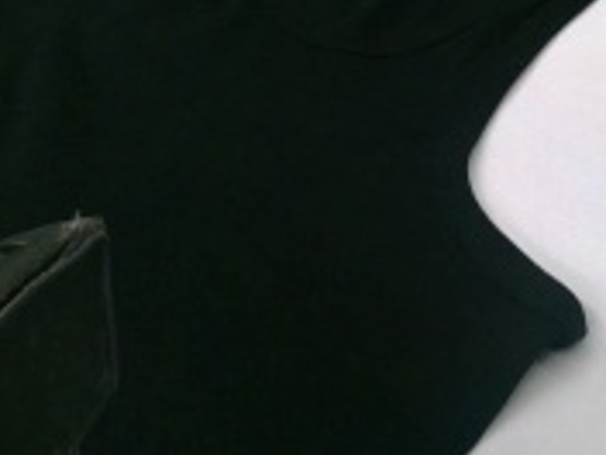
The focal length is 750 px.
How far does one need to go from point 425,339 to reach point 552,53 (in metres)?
0.17

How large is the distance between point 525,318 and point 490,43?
154 mm

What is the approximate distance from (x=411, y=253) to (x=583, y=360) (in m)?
0.07

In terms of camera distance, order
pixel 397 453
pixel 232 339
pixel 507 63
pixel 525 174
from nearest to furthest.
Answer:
pixel 397 453, pixel 232 339, pixel 525 174, pixel 507 63

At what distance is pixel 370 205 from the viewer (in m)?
0.30

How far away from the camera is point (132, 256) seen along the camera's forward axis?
305 millimetres

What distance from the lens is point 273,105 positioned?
346mm

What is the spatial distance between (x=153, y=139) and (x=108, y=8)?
0.11m

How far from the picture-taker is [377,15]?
0.38m

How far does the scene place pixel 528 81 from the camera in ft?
1.11

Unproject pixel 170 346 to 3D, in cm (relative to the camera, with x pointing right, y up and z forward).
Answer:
(-4.6, -4.2, 27.7)

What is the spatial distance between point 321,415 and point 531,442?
0.227ft

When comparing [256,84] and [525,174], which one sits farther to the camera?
[256,84]

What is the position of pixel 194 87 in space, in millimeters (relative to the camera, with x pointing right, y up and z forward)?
(-50, 67, 362)

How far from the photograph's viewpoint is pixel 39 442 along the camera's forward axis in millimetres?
77

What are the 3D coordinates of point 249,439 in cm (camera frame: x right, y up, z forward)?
(-1.6, -6.9, 25.3)

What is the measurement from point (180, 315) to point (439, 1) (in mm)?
209

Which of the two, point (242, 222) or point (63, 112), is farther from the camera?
point (63, 112)

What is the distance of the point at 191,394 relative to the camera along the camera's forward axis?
26.5 cm

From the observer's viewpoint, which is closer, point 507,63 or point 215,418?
point 215,418

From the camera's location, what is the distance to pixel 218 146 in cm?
33.6

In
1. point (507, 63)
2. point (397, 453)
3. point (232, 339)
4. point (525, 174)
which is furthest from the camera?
point (507, 63)

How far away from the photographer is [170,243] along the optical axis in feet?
1.01
